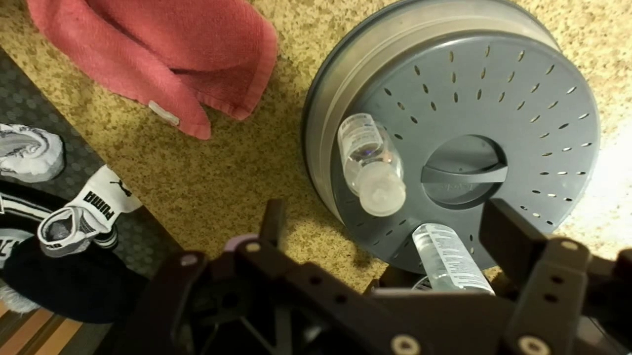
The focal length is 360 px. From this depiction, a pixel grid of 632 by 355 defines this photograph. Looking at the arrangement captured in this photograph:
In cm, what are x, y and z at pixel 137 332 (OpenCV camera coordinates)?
(-4.1, 3.5, 8.1)

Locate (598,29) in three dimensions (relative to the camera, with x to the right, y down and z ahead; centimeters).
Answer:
(24.7, -13.2, 32.0)

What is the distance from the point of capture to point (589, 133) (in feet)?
0.895

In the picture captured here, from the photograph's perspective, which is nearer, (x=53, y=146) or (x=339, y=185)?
(x=339, y=185)

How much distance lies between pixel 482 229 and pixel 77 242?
57.2 centimetres

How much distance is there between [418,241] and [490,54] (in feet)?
0.487

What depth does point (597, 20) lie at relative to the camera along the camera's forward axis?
317 millimetres

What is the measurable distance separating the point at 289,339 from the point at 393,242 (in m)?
0.227

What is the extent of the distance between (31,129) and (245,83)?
1.226 ft

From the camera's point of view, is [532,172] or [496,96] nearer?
[496,96]

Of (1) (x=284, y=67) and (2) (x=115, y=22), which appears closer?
(2) (x=115, y=22)

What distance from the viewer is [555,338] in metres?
0.072

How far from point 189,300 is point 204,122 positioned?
0.261 metres

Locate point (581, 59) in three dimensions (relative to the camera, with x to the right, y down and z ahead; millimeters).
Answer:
(240, -108, 331)

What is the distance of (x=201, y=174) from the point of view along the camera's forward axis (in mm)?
376

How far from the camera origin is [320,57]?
32.8cm

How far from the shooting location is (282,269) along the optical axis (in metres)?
0.100

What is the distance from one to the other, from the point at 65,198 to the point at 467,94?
613 millimetres

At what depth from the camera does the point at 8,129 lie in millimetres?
503

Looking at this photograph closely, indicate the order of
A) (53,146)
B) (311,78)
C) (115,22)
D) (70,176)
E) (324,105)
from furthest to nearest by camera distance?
(70,176)
(53,146)
(311,78)
(324,105)
(115,22)

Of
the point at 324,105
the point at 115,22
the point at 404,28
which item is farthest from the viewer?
the point at 324,105

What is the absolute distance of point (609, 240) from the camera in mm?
417

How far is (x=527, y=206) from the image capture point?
301 mm
